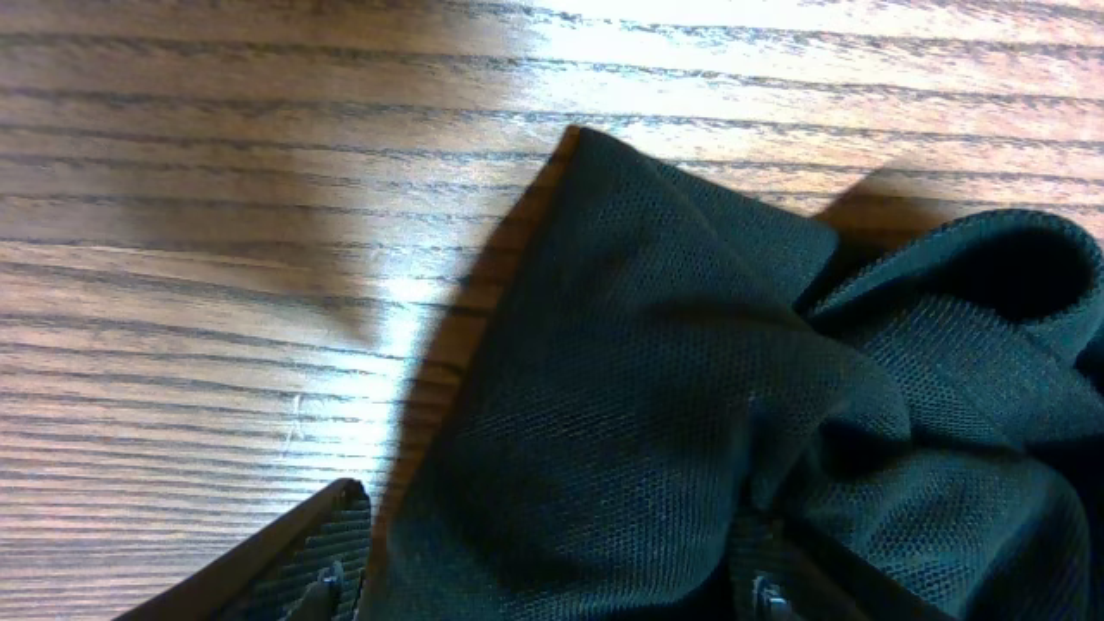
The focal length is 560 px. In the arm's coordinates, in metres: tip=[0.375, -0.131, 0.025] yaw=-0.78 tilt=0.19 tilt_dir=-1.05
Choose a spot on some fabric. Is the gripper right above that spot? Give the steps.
Fabric: pixel (730, 376)
Spot straight below the gripper: (547, 510)
Offset right in the image ≈ 0.029 m
Offset up in the image ≈ 0.025 m
Image right, in the arm's axes = (cos(yaw), sin(yaw)) = (cos(-0.78), sin(-0.78)) = (0.711, -0.703)
Image up, in the arm's axes = (-sin(yaw), cos(yaw)) = (0.703, 0.711)
Move = offset right × image right + offset up × image up = 0.029 × (0.711, -0.703) + 0.025 × (0.703, 0.711) = (0.038, -0.003) m
Target = tip + move = (0.375, -0.131) + (0.038, -0.003) = (0.413, -0.134) m
Distance to move = √(0.038² + (-0.003)²) = 0.038 m
Lined up (within 0.02 m)? 0.038 ≥ 0.02, so no
